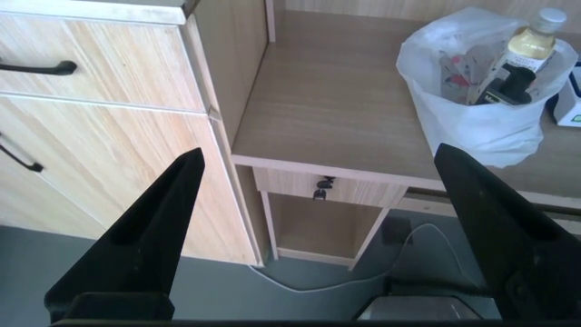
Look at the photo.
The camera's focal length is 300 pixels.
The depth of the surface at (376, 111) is 57 cm.
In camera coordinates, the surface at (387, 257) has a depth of 112 cm.
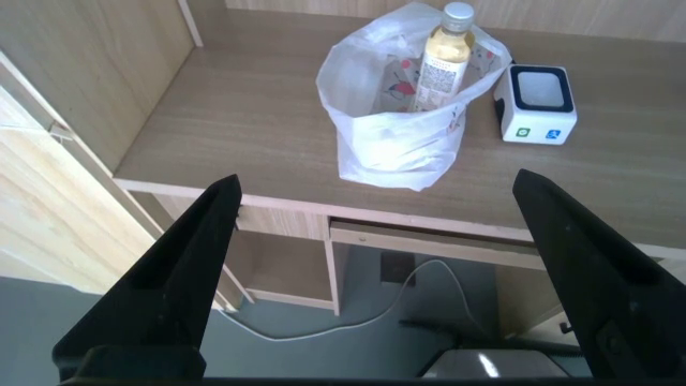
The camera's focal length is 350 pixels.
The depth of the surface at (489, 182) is 51 cm.
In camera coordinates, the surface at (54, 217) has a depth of 63 cm.
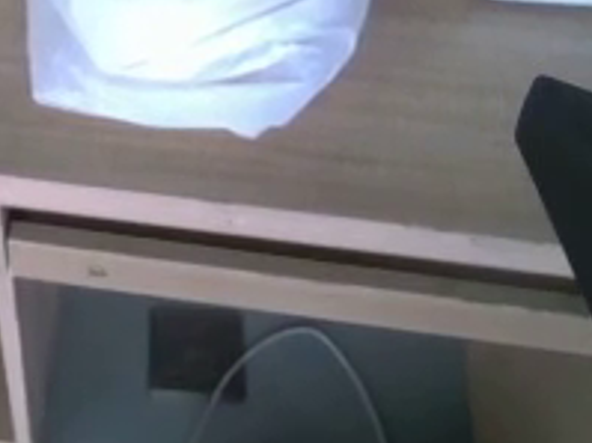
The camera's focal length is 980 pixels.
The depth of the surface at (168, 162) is 50 cm.
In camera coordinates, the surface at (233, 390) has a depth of 119 cm.
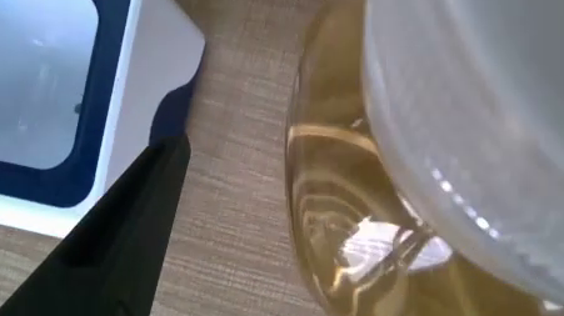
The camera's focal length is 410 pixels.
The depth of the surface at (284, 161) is 19 cm.
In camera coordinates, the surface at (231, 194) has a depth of 19 cm.
